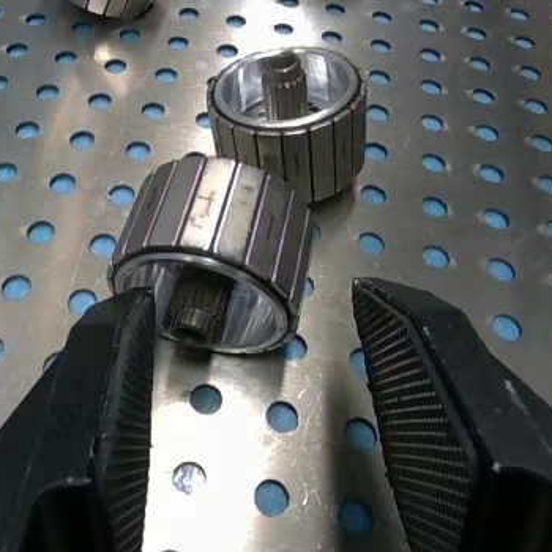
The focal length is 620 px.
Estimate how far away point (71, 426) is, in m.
0.07
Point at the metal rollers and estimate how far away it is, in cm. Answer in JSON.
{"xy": [212, 253], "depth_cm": 10.3}
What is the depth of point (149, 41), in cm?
18.4
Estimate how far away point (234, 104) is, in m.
0.14
